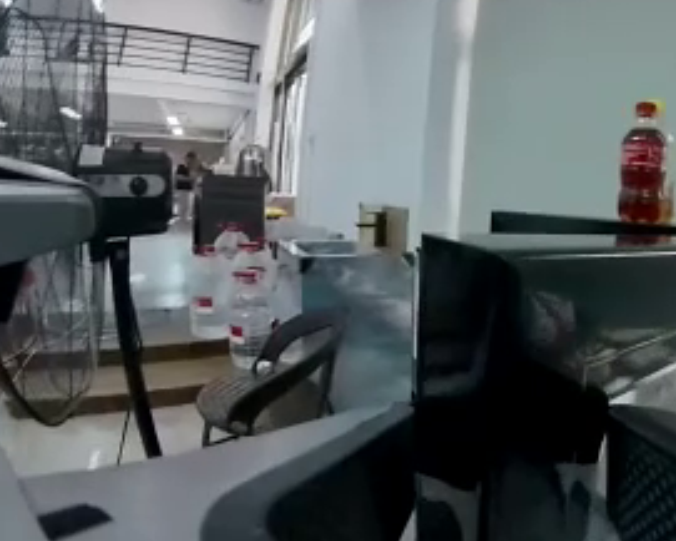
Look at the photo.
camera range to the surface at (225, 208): 2.93 metres
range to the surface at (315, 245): 1.94 metres
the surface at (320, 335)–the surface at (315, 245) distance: 0.54 metres
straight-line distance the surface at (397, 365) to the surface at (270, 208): 2.89 metres
